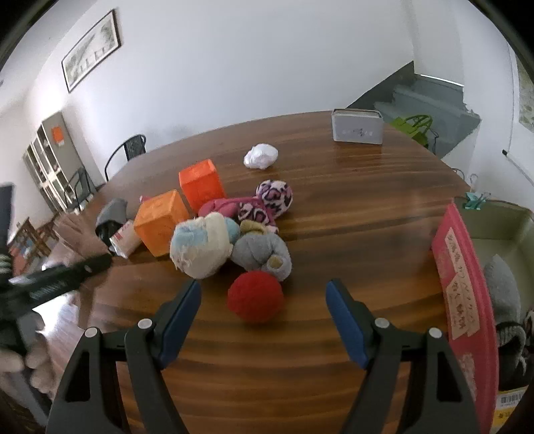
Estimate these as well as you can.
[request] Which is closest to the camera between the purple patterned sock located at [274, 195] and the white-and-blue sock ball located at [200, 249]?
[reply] the white-and-blue sock ball
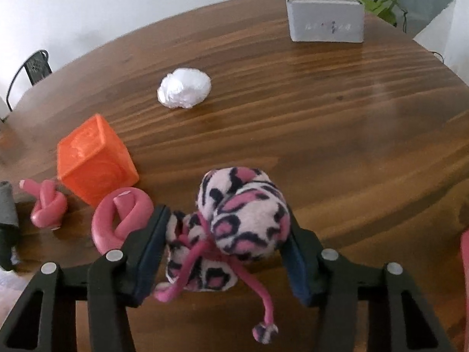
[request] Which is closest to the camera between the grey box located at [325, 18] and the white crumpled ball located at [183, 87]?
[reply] the white crumpled ball
